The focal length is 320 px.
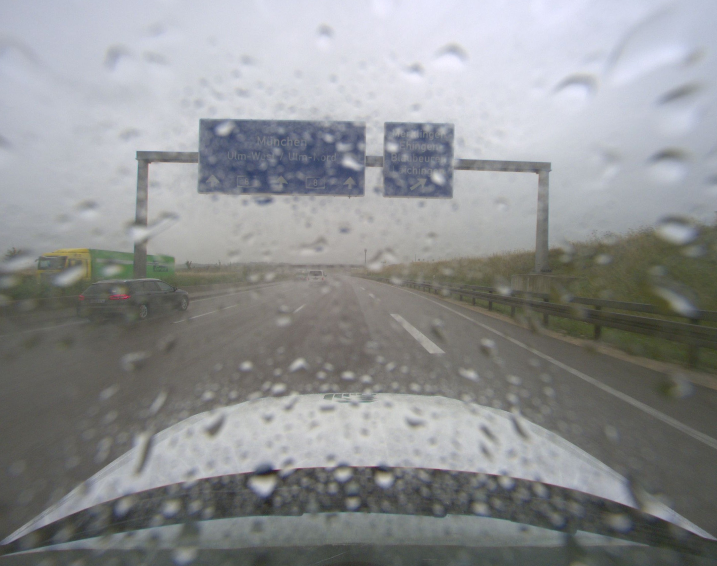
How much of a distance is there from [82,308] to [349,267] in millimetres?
11994

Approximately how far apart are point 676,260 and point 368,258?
12.2 metres

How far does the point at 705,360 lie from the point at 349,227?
46.6ft

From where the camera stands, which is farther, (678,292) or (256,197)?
(256,197)

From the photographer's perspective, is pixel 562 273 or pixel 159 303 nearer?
pixel 159 303

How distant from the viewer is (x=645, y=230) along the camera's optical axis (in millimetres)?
15191

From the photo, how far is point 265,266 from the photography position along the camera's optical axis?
1758 centimetres

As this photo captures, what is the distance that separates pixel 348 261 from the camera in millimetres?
17971

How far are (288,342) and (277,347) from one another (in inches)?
15.9

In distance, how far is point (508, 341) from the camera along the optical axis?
6962mm

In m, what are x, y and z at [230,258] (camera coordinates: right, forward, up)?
(-7.22, 17.70, 1.37)

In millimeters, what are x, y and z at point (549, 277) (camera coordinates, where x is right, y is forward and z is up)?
(9614, 16736, 299)

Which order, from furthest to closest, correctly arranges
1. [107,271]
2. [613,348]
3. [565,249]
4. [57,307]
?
1. [107,271]
2. [565,249]
3. [57,307]
4. [613,348]

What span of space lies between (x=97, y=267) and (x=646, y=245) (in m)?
38.3

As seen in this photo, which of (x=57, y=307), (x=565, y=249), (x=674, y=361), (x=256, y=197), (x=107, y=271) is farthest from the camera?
(x=107, y=271)

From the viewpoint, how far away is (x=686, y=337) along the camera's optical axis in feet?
17.0

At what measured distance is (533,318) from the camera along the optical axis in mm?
10567

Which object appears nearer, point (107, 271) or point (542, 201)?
point (542, 201)

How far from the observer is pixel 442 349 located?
6400 millimetres

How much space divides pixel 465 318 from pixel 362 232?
29.0 feet

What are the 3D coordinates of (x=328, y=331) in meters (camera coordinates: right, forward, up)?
(-0.79, 8.30, -1.22)

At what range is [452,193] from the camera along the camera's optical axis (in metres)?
17.5

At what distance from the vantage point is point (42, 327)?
8.16 meters
